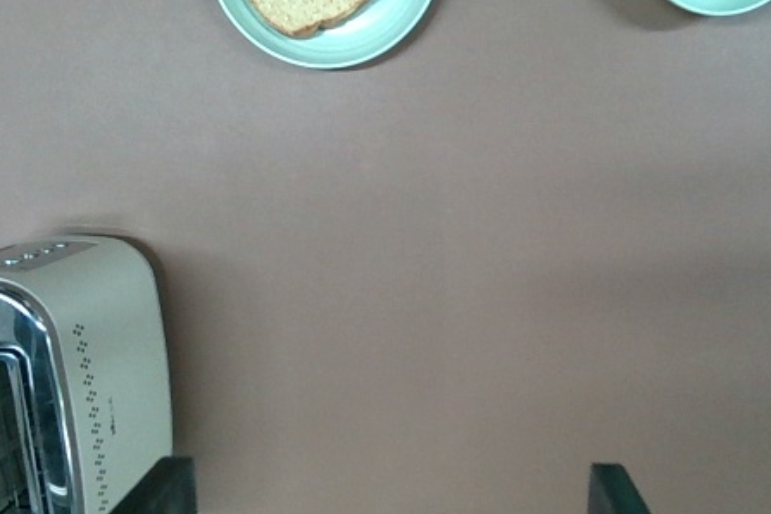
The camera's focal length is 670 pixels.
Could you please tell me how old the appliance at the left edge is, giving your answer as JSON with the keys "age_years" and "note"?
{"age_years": null, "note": "The appliance's age can't be told from the photo."}
Which way should the end effector shift to line up with the toaster near column 26, row 404, left or right?
Left.
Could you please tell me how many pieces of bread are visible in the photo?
There is one piece of bread visible.
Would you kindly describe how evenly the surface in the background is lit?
The surface is lit somewhat unevenly, with soft shadows and darker patches in places.
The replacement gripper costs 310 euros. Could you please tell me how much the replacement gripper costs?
The replacement gripper costs 310 euros.
